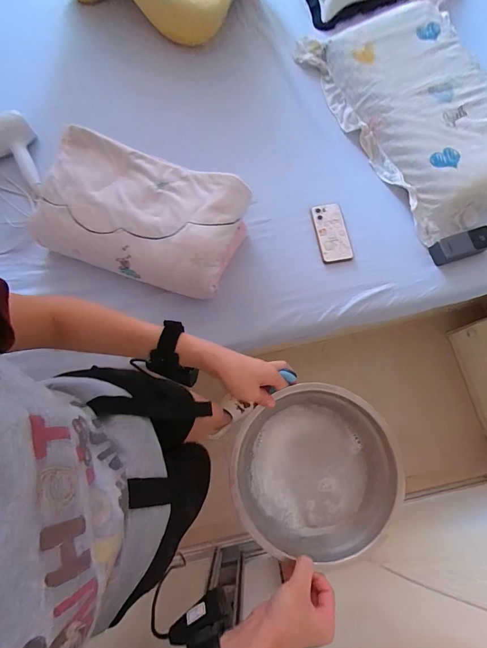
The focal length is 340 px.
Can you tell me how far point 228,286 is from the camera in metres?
0.842

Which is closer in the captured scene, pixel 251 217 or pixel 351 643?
pixel 351 643

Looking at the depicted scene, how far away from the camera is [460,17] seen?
102.3 centimetres

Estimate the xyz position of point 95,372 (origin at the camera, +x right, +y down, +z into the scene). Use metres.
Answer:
(-0.223, 0.074, 0.511)

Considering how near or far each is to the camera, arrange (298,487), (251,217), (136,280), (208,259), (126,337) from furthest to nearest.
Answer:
(251,217), (136,280), (208,259), (298,487), (126,337)

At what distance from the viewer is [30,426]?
24.6 cm

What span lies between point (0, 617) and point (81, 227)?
0.726 meters

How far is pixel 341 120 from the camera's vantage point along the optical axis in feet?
3.322

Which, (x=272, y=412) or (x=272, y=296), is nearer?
(x=272, y=412)

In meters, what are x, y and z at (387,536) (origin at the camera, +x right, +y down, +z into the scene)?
(0.353, 0.524, 0.834)

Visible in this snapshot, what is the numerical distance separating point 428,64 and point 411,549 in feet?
4.061

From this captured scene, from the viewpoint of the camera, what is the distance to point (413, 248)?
0.883 meters

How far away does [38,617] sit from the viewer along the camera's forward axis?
0.209 meters

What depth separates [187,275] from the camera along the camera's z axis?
744 millimetres

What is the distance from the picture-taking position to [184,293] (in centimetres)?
78.9

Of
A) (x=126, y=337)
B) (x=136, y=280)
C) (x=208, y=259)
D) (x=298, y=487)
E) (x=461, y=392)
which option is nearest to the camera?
(x=126, y=337)

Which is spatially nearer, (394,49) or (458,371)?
(394,49)

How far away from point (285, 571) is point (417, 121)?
1.024 meters

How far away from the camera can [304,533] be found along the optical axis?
47.8 cm

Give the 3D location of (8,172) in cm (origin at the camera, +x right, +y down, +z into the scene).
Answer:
(-66.5, -43.1, 96.1)

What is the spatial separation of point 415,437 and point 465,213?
97.9 centimetres

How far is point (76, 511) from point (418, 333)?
60.17 inches

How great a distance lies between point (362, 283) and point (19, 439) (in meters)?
0.784
